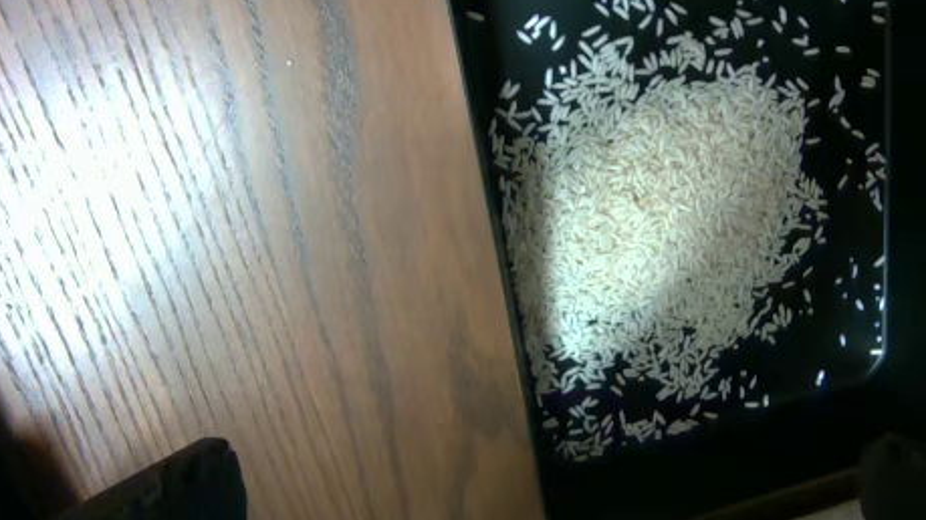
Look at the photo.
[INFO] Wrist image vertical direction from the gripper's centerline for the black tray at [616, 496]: Down
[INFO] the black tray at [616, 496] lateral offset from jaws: Right: 30 millimetres
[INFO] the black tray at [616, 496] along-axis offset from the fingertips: 133 millimetres
